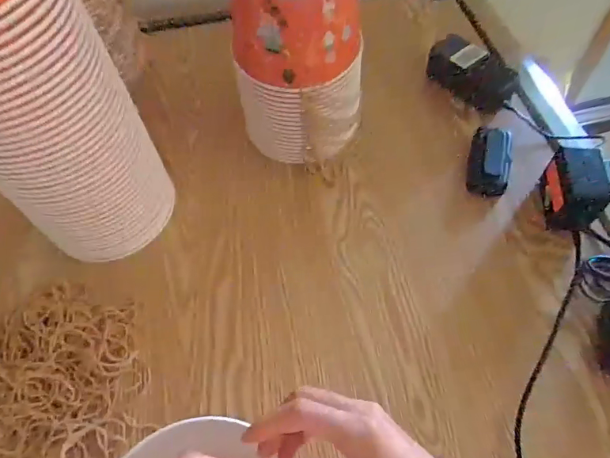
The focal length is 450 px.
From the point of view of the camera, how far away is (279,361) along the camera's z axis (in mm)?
482

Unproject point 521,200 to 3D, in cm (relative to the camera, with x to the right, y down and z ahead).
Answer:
(28.3, -3.8, 57.9)

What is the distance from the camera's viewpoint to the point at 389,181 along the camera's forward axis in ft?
1.99

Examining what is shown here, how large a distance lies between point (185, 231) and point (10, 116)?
0.23 meters

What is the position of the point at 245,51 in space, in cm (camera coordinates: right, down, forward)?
(-6.6, -19.6, 49.6)

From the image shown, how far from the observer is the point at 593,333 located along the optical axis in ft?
1.57

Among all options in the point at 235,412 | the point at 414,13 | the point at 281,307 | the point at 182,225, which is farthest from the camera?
the point at 414,13

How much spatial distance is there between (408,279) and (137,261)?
33.6 cm

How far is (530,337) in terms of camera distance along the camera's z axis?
18.76 inches

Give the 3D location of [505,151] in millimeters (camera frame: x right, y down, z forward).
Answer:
(269, -104, 597)

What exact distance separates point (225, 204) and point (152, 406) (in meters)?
0.27

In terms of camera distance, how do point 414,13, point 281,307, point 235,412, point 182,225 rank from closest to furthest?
point 235,412, point 281,307, point 182,225, point 414,13

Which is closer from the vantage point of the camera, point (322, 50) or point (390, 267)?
point (322, 50)

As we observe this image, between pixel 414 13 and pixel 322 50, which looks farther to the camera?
pixel 414 13

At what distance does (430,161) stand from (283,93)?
22.7 cm

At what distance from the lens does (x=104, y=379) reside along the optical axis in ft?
1.55

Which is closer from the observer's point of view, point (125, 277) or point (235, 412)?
point (235, 412)

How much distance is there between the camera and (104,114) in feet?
1.57

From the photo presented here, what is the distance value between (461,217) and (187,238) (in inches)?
13.93

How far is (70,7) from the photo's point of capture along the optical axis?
402 millimetres

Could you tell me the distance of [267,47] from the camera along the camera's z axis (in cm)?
48.0

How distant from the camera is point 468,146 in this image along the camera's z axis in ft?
2.04

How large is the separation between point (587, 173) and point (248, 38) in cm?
40.9
